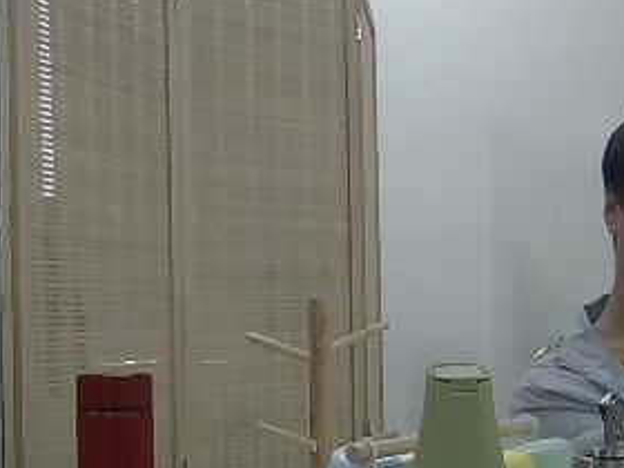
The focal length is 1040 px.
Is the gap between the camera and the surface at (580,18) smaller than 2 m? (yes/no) no
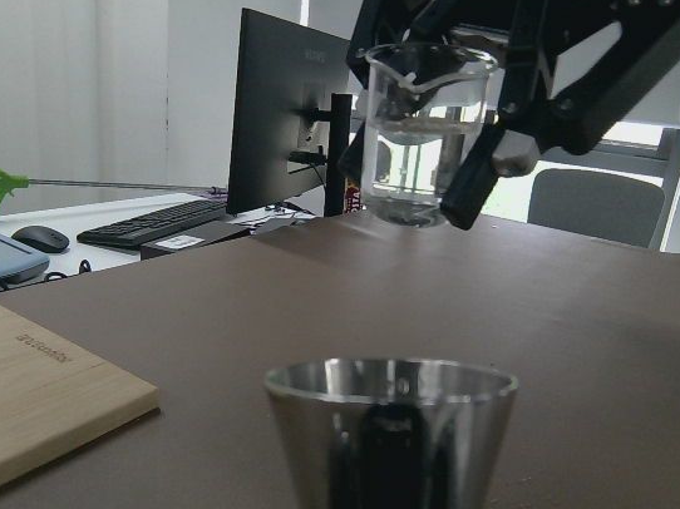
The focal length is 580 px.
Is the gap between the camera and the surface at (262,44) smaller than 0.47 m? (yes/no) no
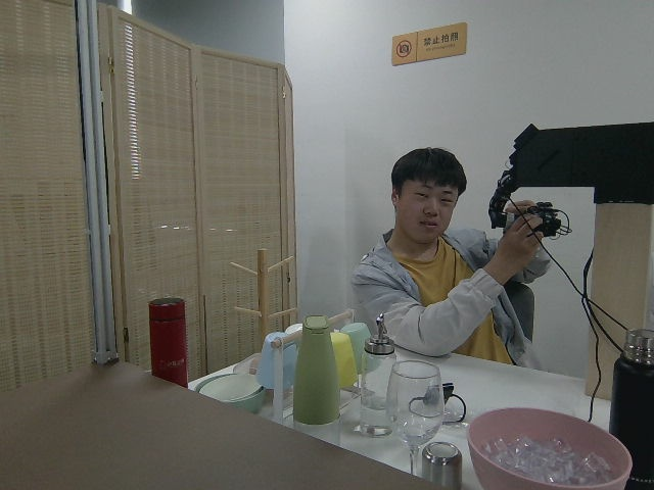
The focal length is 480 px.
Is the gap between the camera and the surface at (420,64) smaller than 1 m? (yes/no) no
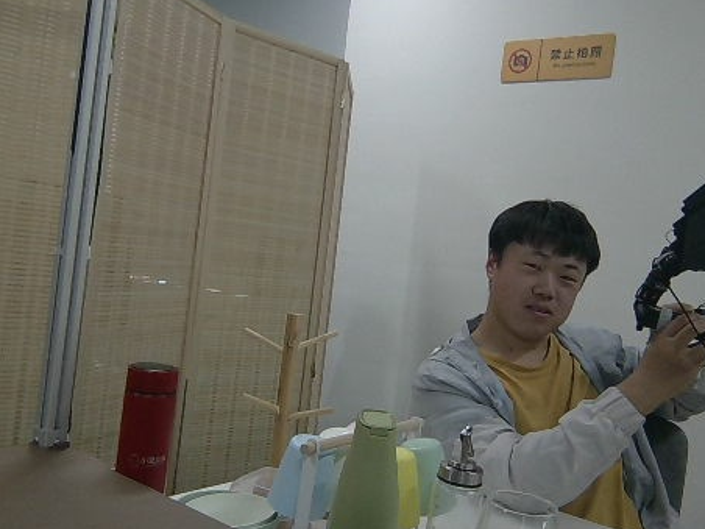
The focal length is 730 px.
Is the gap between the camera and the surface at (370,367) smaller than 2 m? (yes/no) no
